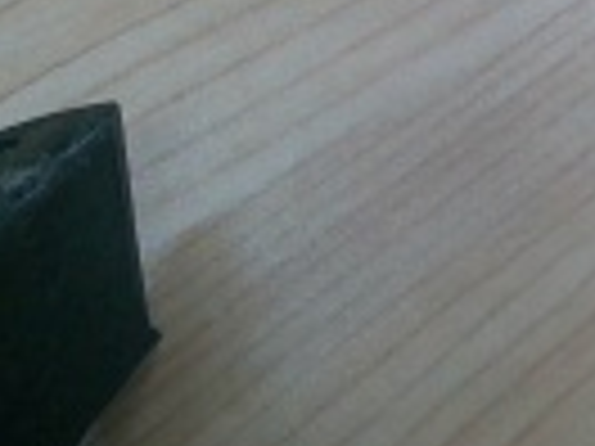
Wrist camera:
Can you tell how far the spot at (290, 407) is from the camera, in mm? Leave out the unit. 95
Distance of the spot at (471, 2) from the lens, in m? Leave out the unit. 0.106
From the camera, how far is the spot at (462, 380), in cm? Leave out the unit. 9.3
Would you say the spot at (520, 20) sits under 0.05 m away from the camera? No
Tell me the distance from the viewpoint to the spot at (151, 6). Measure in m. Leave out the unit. 0.114
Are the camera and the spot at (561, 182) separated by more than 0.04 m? Yes
